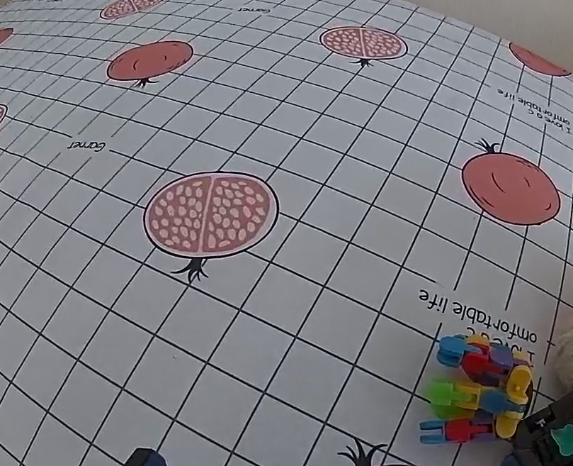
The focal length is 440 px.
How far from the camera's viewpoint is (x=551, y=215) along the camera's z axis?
23.8cm

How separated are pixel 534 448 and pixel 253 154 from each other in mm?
214

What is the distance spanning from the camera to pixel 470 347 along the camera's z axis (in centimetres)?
15.4

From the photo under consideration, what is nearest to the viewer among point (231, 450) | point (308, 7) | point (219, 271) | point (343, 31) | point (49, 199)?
point (231, 450)

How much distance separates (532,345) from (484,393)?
0.220ft

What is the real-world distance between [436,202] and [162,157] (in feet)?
0.54

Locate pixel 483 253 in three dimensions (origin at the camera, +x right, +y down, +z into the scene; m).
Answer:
(0.106, 0.008, 0.219)

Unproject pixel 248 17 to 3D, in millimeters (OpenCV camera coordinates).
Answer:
(-38, -204, 372)

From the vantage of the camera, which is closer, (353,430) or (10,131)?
(353,430)

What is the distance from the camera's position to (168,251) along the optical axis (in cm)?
21.9

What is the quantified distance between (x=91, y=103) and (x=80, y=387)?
21.7cm

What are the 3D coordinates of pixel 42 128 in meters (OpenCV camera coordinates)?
(-0.184, -0.089, 0.290)

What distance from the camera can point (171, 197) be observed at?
0.24 meters

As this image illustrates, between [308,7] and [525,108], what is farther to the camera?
[308,7]

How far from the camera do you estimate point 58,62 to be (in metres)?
0.35

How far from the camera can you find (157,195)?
0.793 feet

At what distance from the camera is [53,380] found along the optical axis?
0.587 ft

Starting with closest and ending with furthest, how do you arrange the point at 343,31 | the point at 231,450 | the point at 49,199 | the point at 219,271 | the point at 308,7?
the point at 231,450 < the point at 219,271 < the point at 49,199 < the point at 343,31 < the point at 308,7

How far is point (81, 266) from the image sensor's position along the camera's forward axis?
0.708 ft

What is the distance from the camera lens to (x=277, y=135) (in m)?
0.27

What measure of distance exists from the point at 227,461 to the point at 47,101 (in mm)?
309

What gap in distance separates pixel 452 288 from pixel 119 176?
0.20m

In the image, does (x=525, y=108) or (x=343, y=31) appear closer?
(x=525, y=108)
